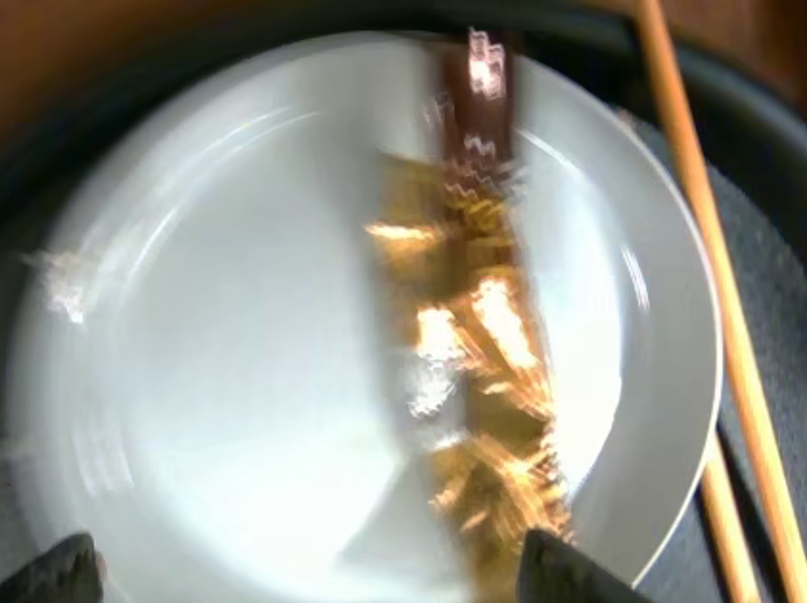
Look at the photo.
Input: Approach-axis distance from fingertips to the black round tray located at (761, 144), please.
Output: About 4.7 in.
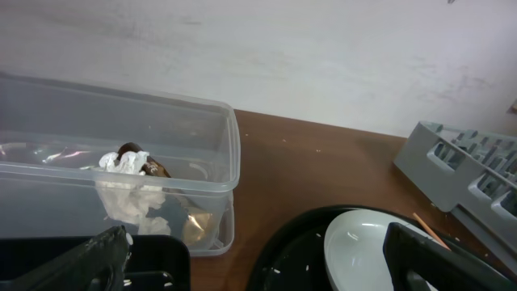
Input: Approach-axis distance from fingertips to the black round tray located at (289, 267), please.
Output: About 5.0 in.
